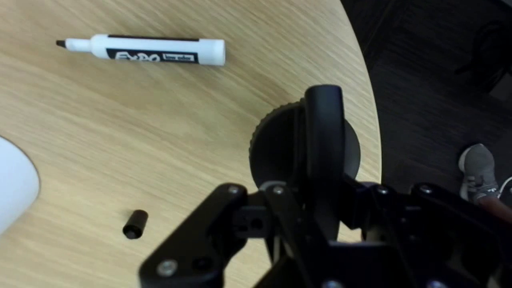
Tell me how long the marker at (155, 49) is, end to end.
[a] 50 centimetres
[b] 101 centimetres
[c] 12 centimetres
[d] 25 centimetres
[c] 12 centimetres
Can you see whether the small black cap at (136, 224) or the marker at (155, 49) is farther from the camera?
[a] the marker
[b] the small black cap
[b] the small black cap
Tell me if the marker at (155, 49) would slide into a 3 centimetres opening without touching the sides.
[a] No
[b] Yes
[b] Yes
Distance of the marker at (155, 49) relative to the small black cap at (136, 224)?
[a] 11 centimetres
[b] 24 centimetres
[c] 16 centimetres
[c] 16 centimetres
